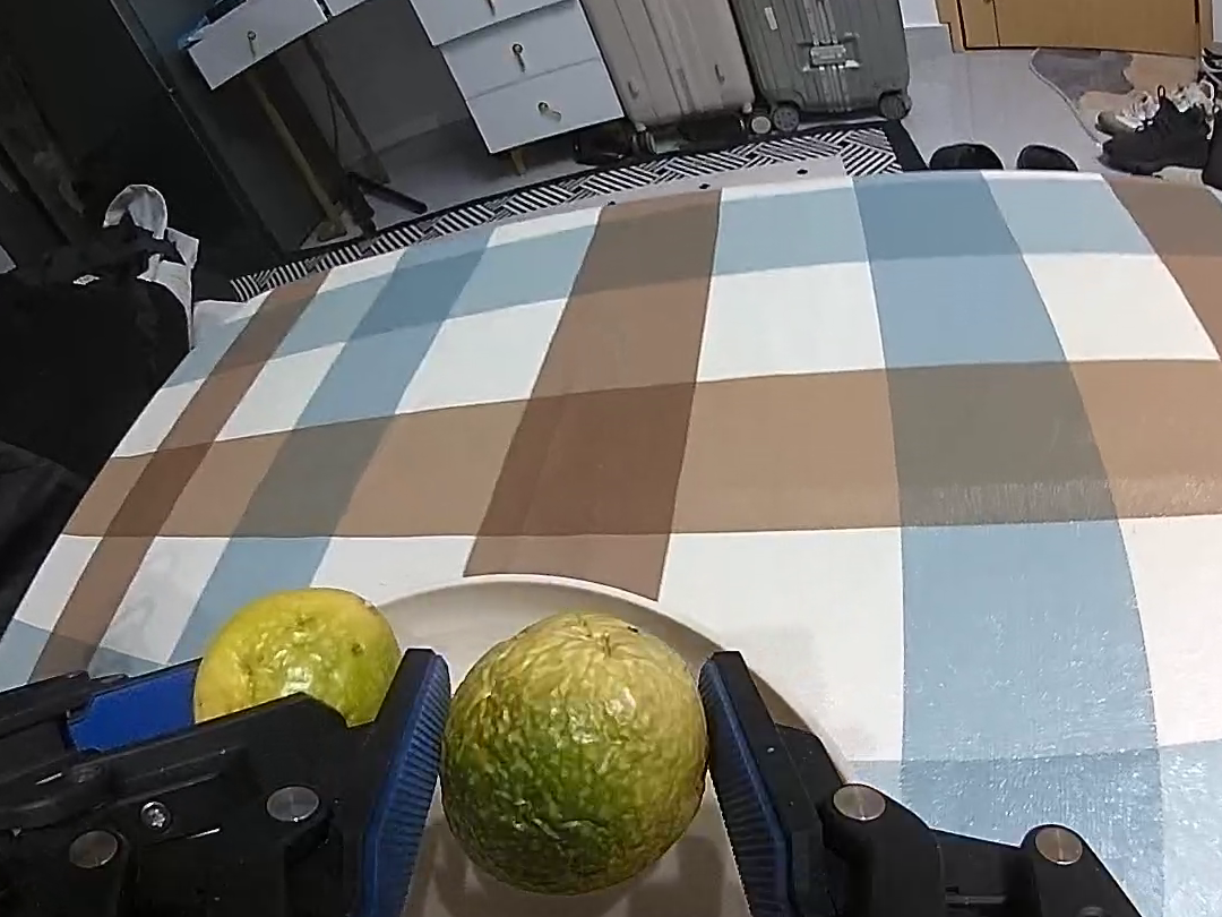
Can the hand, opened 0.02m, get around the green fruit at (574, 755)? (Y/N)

N

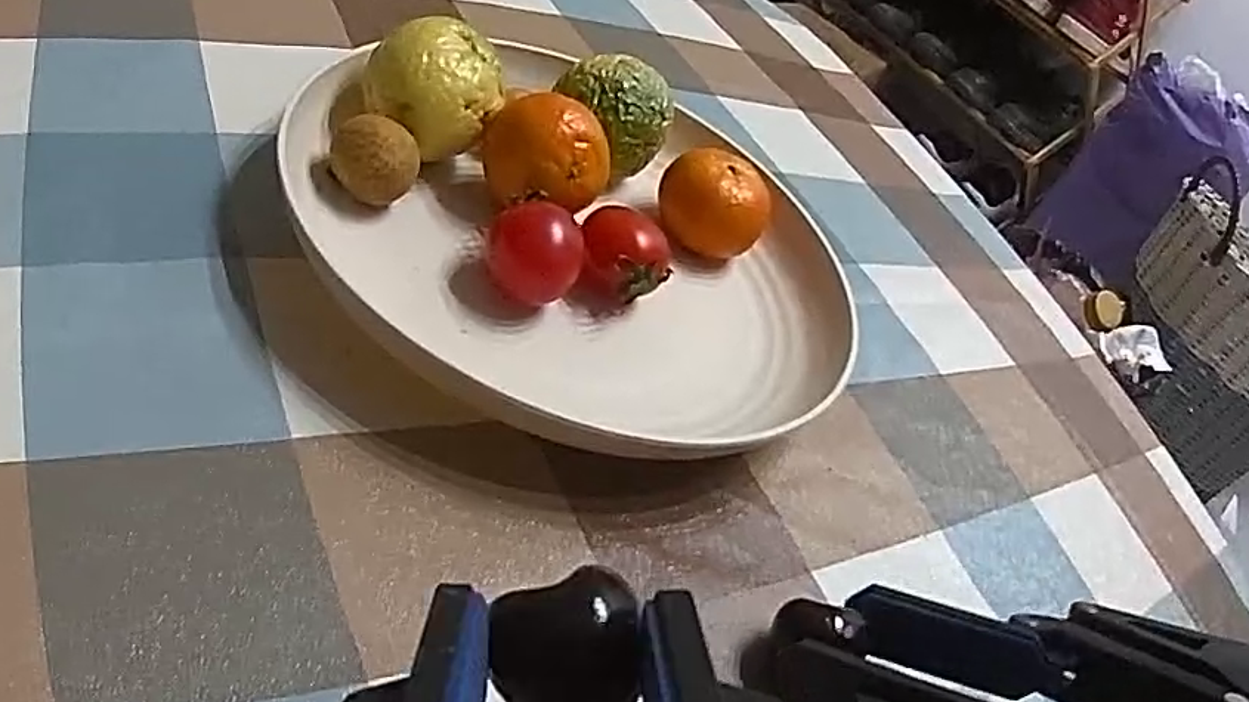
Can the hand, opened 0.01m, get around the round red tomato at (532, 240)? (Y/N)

N

